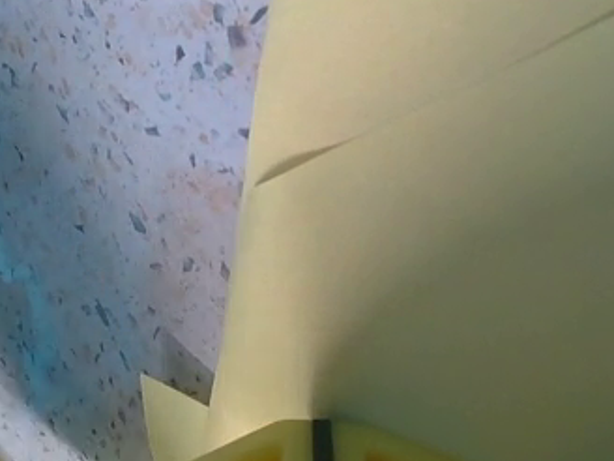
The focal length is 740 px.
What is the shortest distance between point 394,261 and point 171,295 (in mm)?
48

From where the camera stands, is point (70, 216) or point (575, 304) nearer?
point (575, 304)

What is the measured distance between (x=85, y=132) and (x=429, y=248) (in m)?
0.067

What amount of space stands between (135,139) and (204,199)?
17 mm

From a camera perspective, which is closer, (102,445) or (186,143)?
(186,143)

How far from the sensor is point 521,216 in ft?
0.213

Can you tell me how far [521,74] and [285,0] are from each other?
0.028 meters

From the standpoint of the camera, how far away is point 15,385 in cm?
18.0

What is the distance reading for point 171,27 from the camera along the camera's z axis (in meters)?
0.093

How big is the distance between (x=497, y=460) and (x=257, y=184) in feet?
0.134

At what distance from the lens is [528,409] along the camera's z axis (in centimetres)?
7.1

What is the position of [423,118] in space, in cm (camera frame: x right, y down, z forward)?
(1.1, -1.1, 6.9)

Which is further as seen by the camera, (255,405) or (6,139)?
(6,139)

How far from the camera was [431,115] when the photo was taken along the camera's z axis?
6.8cm

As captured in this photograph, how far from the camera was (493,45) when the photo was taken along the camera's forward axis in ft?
0.202

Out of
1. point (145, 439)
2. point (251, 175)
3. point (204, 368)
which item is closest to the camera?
point (251, 175)

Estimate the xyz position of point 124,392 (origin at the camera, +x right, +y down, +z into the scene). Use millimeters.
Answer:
(-34, 30, 137)

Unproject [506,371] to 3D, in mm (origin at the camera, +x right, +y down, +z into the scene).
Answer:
(19, 14, 71)

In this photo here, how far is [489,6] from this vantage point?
2.39 inches

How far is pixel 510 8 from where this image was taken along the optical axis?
59mm

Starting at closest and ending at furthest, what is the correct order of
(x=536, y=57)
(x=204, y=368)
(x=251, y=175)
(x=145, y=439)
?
(x=536, y=57)
(x=251, y=175)
(x=204, y=368)
(x=145, y=439)

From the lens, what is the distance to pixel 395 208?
0.074 meters

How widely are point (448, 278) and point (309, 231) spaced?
18 mm
